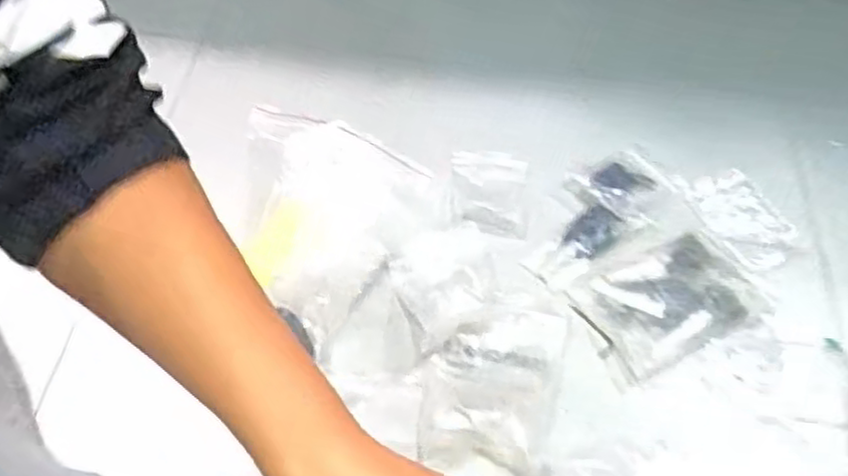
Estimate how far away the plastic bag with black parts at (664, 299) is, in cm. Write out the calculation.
Edge pixels: (604, 354), (749, 280)
True size ≈ 12.8 cm
Size in the image = √((749 − 604)² + (354 − 280)²) = 163 px
Focal length ≈ 720 px
Depth = focal length × true size / size in the image = 720 × 12.8 / 163 = 56.5 cm
